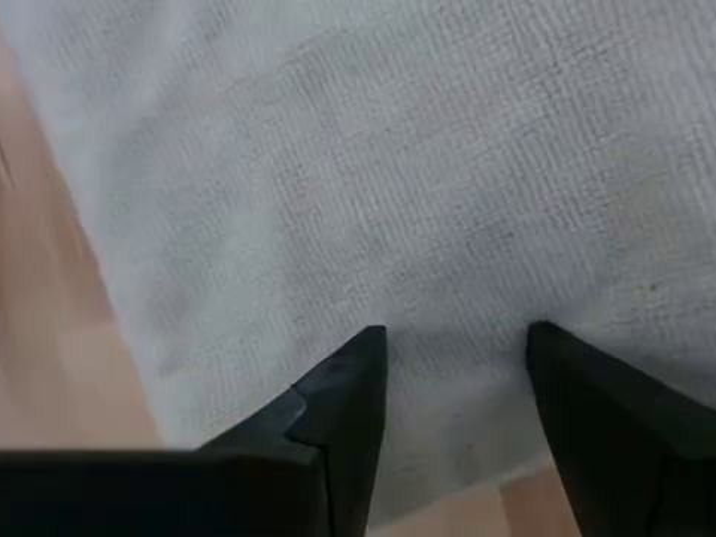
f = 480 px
Operator: how much to move the arm left or right and up or down so it lines up with the cloth at 458,336
(Unit: cm) Leave out the unit. Use signs: + is right and up.
Robot: 0.0, 0.2
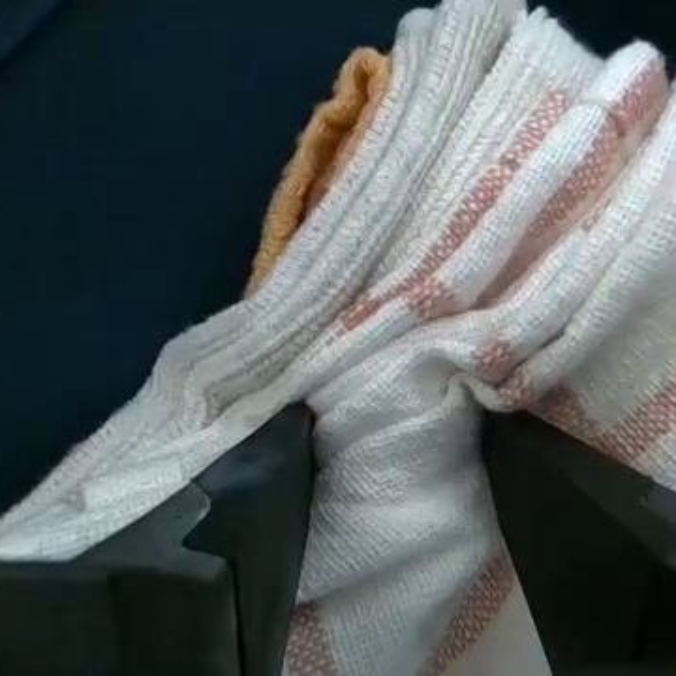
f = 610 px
Operator: how much to move the arm left or right and up or down so it lines up with the towel at 648,282
(Unit: cm) Leave out the unit. Use signs: + is right and up.
Robot: 3.4, 3.2
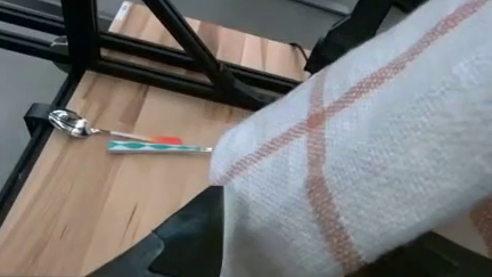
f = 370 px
Operator: how much to move the arm left or right and up or down so it lines up with the towel at 390,133
(Unit: cm) Leave out the unit. Use signs: + is right and up.
Robot: 2.2, 2.9
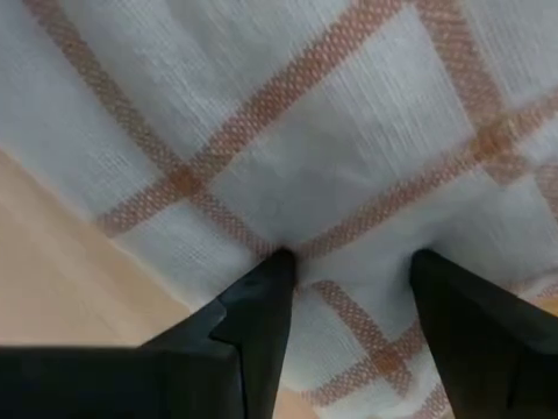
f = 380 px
Operator: how much to move the arm left or right and up or down so it lines up with the checked cloth at 343,238
(Unit: cm) Leave out the unit. Count right and up as positive.
Robot: -0.4, 1.2
